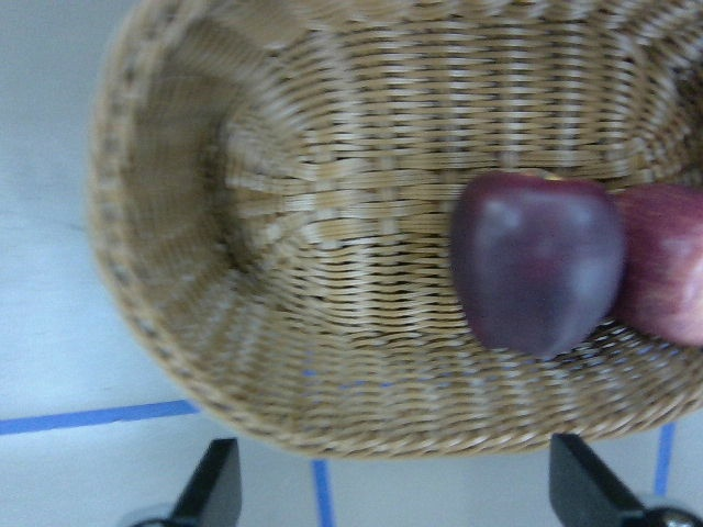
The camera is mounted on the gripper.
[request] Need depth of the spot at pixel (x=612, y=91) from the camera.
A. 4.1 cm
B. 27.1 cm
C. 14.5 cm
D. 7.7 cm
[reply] B.
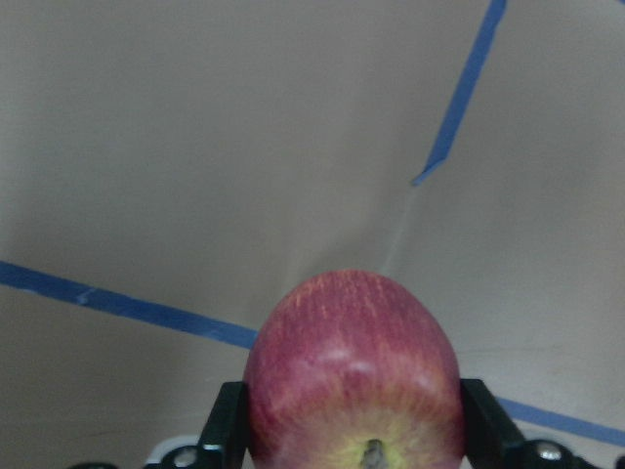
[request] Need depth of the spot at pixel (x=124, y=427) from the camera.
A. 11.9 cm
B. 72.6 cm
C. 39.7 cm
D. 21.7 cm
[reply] D.
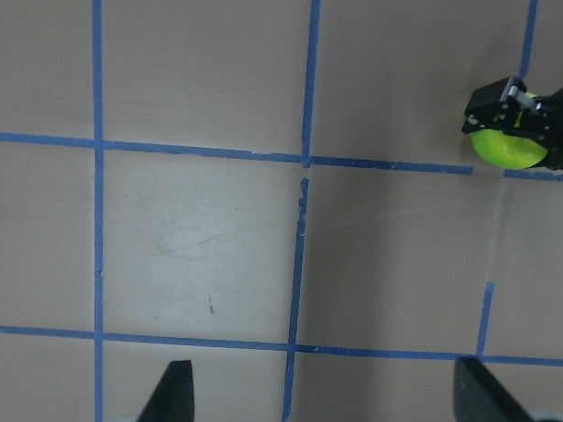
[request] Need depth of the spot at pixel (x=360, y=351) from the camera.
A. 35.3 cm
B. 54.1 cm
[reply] B.
